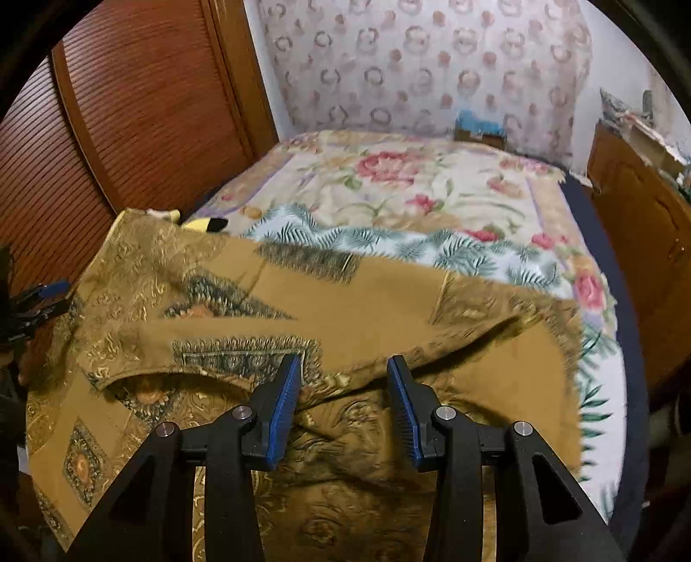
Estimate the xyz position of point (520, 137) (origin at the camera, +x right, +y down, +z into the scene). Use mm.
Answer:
(1141, -1011, 1217)

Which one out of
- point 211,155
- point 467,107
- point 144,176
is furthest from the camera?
point 467,107

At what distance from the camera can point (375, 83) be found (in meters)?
1.34

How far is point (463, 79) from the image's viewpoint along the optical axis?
3.610 ft

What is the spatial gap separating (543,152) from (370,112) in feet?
3.98

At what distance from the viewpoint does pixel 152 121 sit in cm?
57.8

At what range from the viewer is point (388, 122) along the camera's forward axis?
1.54 m

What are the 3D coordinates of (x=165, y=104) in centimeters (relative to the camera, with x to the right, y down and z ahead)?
(-60.9, -65.2, 58.9)

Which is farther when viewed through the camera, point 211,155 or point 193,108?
point 211,155

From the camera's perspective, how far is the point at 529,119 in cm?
109.0

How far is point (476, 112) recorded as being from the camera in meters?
1.24

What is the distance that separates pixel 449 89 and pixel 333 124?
2.900 ft

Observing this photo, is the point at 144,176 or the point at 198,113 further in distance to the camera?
the point at 198,113

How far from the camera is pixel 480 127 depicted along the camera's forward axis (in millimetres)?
1303

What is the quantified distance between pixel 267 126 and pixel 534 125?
1606 mm

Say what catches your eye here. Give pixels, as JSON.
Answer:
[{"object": "cloth", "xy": [302, 303]}, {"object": "leaf-print sheet", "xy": [389, 247]}]

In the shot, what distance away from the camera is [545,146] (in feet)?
3.81

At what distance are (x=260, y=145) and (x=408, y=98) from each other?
101.2cm
